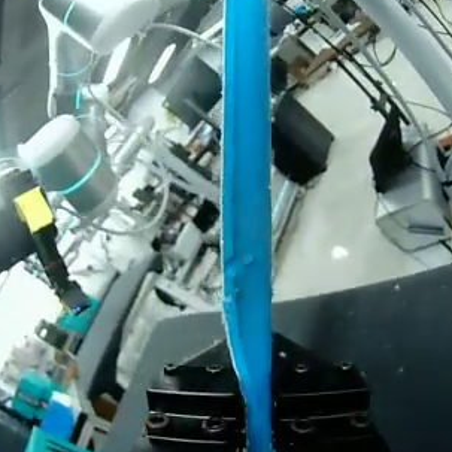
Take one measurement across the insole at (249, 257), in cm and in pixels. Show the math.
Physical size ≈ 1.2 cm
Endpoints: (223, 257), (270, 257)
Size in pixels = 270 - 223 = 47 px
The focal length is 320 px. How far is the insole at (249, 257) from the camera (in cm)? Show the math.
Depth = focal length × physical size / size in pixels = 320 × 1.2 / 47 = 8.2 cm
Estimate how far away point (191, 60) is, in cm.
188.0
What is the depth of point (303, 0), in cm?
341.5
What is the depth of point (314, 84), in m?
3.813
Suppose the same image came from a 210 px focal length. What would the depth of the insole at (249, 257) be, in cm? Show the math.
Depth = focal length × physical size / size in pixels = 210 × 1.2 / 47 = 5.4 cm
